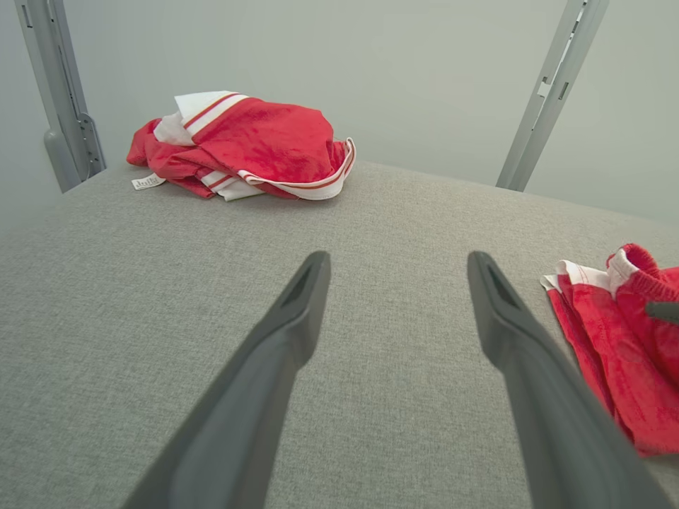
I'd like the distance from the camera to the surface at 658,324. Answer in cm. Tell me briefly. In camera coordinates, the surface at 658,324 has a depth of 20.7cm.
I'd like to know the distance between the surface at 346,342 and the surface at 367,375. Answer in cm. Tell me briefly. The Euclidean distance from the surface at 346,342 to the surface at 367,375 measures 2.7cm.
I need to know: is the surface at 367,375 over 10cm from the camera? Yes
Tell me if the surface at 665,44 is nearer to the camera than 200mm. No
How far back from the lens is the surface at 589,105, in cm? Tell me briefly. In this image, the depth of the surface at 589,105 is roughly 65.5cm.
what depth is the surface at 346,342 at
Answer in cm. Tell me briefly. From the viewpoint of this photo, the surface at 346,342 is 23.8cm away.
